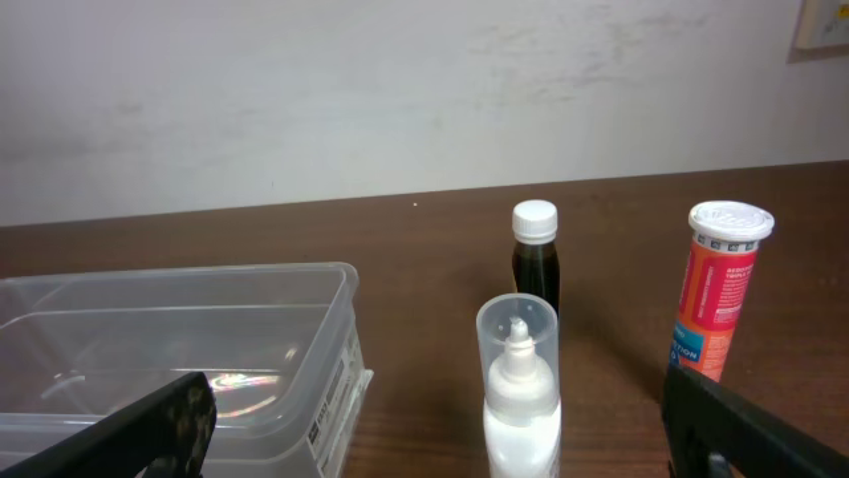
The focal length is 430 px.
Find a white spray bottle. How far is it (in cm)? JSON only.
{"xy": [520, 391], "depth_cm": 15.4}
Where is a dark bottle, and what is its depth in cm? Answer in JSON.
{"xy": [533, 259], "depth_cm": 30.0}
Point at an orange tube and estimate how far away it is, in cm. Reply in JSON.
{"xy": [717, 292], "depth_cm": 22.1}
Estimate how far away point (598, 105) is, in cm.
56.7
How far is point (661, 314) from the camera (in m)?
0.348
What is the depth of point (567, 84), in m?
0.559
